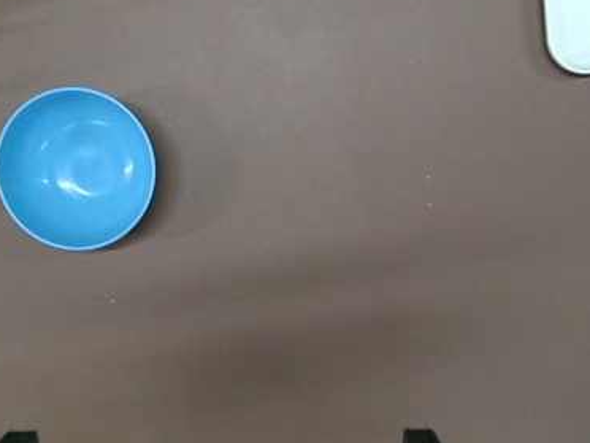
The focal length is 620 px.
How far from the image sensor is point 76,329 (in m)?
0.567

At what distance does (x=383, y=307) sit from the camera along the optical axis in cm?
57.0

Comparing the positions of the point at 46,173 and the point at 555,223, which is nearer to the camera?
the point at 46,173

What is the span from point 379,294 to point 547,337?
160mm

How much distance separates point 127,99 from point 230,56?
100 mm

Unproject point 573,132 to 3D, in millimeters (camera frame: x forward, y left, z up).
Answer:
(555, -246, 79)

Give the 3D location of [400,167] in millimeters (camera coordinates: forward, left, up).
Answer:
(555, -94, 49)

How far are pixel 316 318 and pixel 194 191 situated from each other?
0.161 meters

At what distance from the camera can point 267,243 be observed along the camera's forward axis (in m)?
0.561

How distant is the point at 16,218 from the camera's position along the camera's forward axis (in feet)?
1.653

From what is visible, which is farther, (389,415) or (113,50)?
(389,415)

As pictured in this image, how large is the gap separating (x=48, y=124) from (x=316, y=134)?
0.234 meters

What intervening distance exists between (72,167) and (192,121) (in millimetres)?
115

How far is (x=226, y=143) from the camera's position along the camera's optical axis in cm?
54.9

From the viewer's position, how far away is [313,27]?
539mm

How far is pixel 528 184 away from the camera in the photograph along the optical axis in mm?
560

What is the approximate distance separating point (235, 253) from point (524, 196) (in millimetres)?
265

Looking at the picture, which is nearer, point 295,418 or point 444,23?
point 444,23

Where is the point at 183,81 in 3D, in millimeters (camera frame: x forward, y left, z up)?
(542, 100, 125)

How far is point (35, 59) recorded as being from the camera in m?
0.537

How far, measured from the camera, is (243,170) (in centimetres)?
55.3
